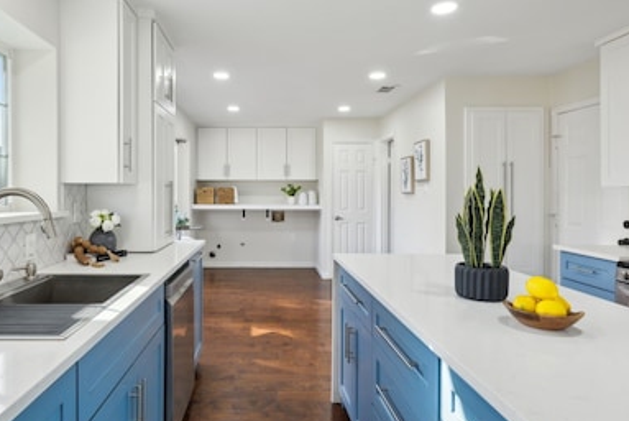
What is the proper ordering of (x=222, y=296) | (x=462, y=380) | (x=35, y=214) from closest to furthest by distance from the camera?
(x=462, y=380) < (x=35, y=214) < (x=222, y=296)

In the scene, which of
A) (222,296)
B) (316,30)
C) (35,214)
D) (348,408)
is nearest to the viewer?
(35,214)

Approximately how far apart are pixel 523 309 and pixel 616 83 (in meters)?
2.70

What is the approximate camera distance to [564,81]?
13.1 ft

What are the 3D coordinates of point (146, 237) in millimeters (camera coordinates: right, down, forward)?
(-1014, 158, 2388)

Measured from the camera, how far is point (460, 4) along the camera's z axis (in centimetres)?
248

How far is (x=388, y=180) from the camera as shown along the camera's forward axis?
20.0ft

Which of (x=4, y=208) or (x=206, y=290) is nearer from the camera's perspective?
(x=4, y=208)

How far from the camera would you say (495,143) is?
162 inches

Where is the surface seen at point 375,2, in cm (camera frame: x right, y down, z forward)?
(33, -120, 240)

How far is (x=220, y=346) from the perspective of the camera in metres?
3.33

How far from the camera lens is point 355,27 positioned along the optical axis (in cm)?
275

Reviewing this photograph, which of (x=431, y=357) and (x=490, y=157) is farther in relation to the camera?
(x=490, y=157)

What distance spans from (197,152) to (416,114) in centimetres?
338

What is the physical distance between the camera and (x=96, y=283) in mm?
1762

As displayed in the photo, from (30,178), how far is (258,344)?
7.00 feet

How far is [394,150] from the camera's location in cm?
556

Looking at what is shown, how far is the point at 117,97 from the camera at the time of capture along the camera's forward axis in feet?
6.75

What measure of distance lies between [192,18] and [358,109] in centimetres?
327

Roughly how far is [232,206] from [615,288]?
4627 mm

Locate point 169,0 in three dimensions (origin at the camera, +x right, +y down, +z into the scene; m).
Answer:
(-0.83, -1.19, 2.22)

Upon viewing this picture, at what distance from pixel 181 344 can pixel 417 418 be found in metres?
1.24
